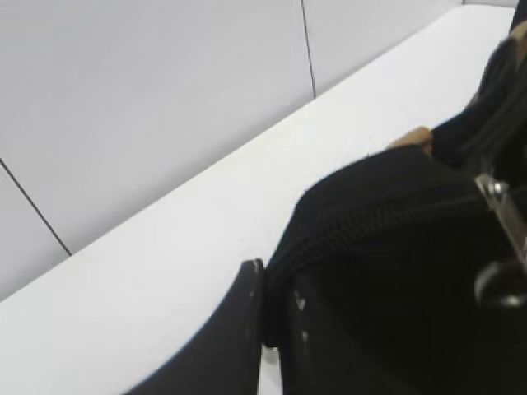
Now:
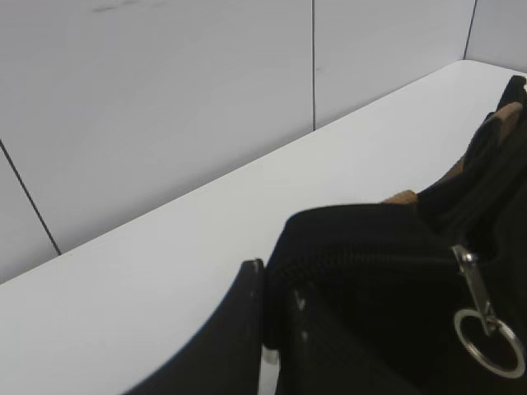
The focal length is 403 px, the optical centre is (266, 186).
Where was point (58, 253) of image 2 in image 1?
[68, 254]
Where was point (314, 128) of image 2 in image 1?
[314, 96]
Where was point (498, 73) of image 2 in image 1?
[500, 14]
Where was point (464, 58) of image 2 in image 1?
[463, 3]
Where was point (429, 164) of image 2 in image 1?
[438, 116]
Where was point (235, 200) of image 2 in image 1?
[240, 179]
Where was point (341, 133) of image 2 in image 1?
[342, 97]
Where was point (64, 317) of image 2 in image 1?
[80, 317]
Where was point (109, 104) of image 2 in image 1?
[96, 95]
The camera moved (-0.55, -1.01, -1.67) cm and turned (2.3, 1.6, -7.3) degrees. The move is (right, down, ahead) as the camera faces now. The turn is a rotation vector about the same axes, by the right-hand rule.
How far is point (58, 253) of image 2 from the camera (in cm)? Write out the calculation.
Match in image 1: (68, 254)
Lens distortion: small
With the camera's turn undone = (68, 254) rotated by (-2.3, -1.6, 7.3) degrees = (44, 245)
Disparity in x = 44 - 58 = -14 px
Pixels from centre = 44 - 266 = -222 px
Depth = (focal length · move right - pixels from centre · move ahead) / disparity = (403 · (-0.55) - (-222) · (-1.67)) / (-14) = (-221.65 - 370.74) / (-14) = -592.39 / (-14) = 42.3 cm
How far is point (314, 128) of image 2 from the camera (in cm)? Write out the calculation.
Match in image 1: (314, 96)
Lens distortion: small
With the camera's turn undone = (314, 96) rotated by (-2.3, -1.6, 7.3) degrees = (312, 119)
Disparity in y = 119 - 128 = -9 px, too small to triangulate
Depth ≈ 60.1 cm
